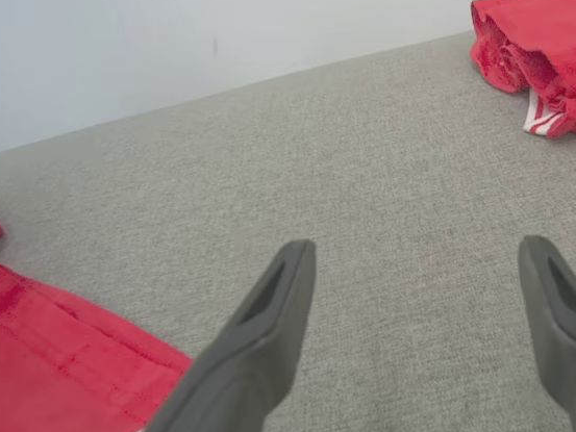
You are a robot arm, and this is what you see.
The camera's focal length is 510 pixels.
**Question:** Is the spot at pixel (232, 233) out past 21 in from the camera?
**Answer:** No

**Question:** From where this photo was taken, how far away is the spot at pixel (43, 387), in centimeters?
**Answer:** 21.6 cm from the camera.

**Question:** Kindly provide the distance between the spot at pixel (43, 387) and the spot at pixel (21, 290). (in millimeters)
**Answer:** Roughly 61 mm in a straight line.

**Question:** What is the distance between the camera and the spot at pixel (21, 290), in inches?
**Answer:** 10.3 in.

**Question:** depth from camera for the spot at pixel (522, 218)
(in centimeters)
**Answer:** Its depth is about 19.8 cm.

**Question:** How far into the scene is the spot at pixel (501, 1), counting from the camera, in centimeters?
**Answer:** 33.3 cm or so.

